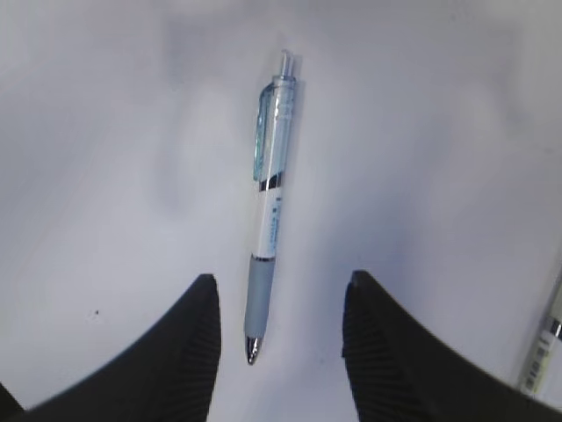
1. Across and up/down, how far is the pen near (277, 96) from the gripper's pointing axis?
0.002 meters to the right, 0.033 meters up
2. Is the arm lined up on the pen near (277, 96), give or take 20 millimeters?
No
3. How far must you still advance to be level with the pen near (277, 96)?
Approx. 0.096 meters
